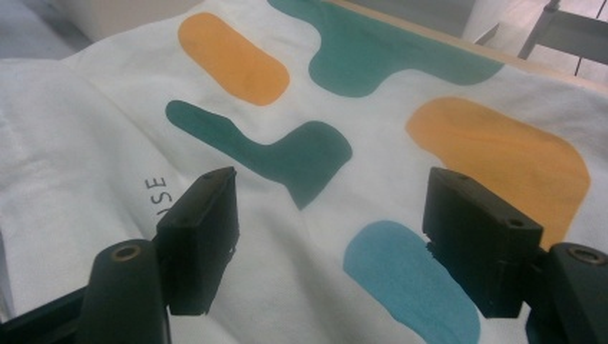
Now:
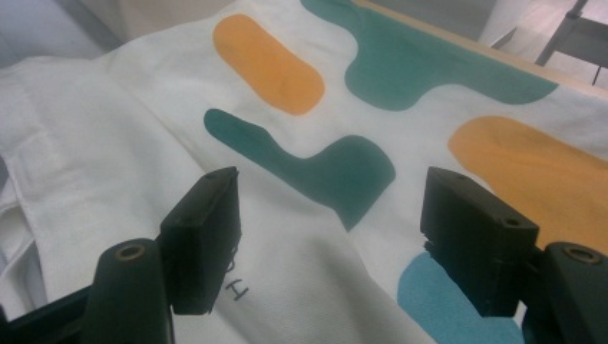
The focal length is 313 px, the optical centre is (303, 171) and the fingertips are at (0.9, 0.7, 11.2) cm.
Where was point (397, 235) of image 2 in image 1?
[349, 209]
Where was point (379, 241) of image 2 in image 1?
[331, 215]
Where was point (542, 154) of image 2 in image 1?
[491, 129]
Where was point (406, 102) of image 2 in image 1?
[367, 89]
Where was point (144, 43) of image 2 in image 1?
[111, 43]
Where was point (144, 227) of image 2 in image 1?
[106, 211]
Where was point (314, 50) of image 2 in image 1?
[279, 45]
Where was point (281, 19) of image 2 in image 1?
[248, 16]
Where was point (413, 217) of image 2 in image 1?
[366, 192]
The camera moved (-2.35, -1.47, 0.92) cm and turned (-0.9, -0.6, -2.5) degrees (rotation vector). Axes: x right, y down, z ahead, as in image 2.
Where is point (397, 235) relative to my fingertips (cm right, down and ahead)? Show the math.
Same point in image 1: (349, 209)
Lens distortion: small
Without the rotation = (349, 209) rotated by (0.9, 0.6, 2.5) degrees = (351, 206)
Shift in x = 351 - 397 = -46 px
Pixels from centre = 351 - 303 = 48 px
Depth = (focal length * move right - pixels from centre * move ahead) / shift = (313 * (-2.35) - 48 * 0.92) / (-46) = (-735.55 - 44.16) / (-46) = -779.71 / (-46) = 17.0 cm
Right of the camera = (x - centre x) * depth / focal length = (397 - 303) * 17.0 / 313 = 5.1 cm
Down from the camera = (y - centre y) * depth / focal length = (235 - 171) * 17.0 / 313 = 3.5 cm
From the fingertips = (right, down, depth) - fingertips = (5.1, 3.5, 17.0) - (0.9, 0.7, 11.2) = (4.2, 2.8, 5.8) cm
Would the fingertips close on that exact spot? no
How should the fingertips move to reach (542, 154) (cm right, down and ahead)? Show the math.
Same point in image 1: (491, 129)
Lens distortion: small
Without the rotation = (491, 129) rotated by (0.9, 0.6, 2.5) degrees = (498, 132)
Shift in x = 498 - 542 = -44 px
Pixels from centre = 498 - 303 = 195 px
Depth = (focal length * move right - pixels from centre * move ahead) / shift = (313 * (-2.35) - 195 * 0.92) / (-44) = (-735.55 - 179.4) / (-44) = -914.95 / (-44) = 20.8 cm
Right of the camera ≈ 16.1 cm
Down from the camera ≈ -1.2 cm
From the fingertips = (right, down, depth) - fingertips = (16.1, -1.2, 20.8) - (0.9, 0.7, 11.2) = (15.2, -1.9, 9.6) cm
Would the fingertips close on that exact spot? no
